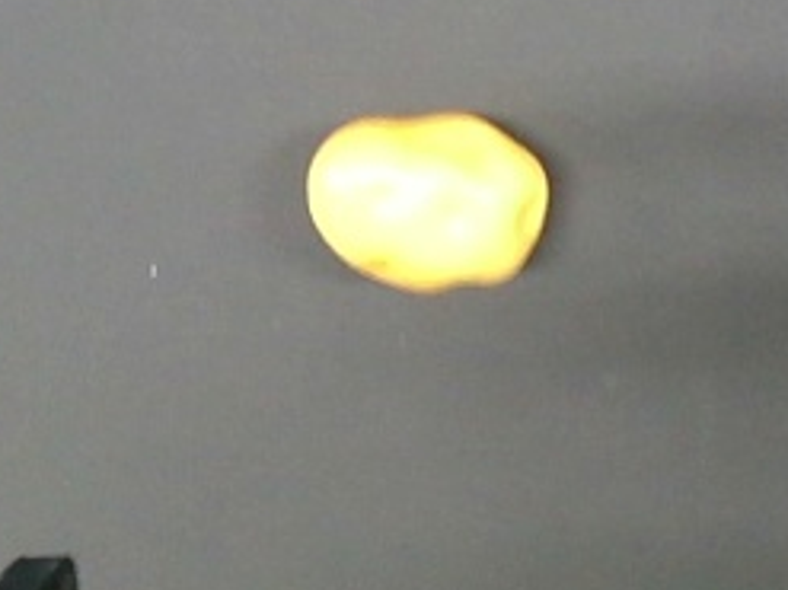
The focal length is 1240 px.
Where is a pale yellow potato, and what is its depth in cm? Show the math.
Pixel: (432, 202)
Edge pixels: (312, 213), (547, 193)
Span in pixels = √((547 − 312)² + (213 − 193)²) = 236 px
Actual span ≈ 9.1 cm
Distance = focal length × actual span ÷ span in pixels = 1240 × 9.1 ÷ 236 = 47.8 cm
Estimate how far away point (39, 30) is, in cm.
50.3
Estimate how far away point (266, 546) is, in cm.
56.3
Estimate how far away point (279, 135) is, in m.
0.514
